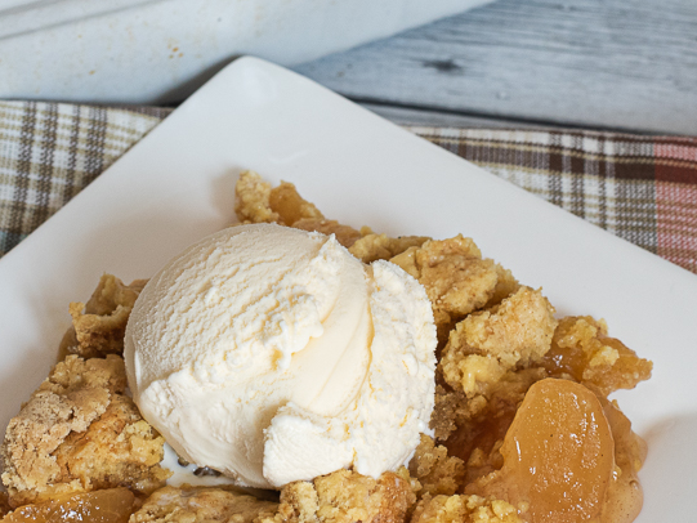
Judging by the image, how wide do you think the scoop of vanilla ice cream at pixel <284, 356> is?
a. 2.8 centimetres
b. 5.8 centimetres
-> b. 5.8 centimetres
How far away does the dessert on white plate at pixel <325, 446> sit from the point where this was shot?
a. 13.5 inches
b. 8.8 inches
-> a. 13.5 inches
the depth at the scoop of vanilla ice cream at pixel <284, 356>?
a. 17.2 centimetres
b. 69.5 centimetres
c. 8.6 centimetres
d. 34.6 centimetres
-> d. 34.6 centimetres
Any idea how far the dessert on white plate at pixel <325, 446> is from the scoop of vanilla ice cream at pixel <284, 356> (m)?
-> 0.018 metres.
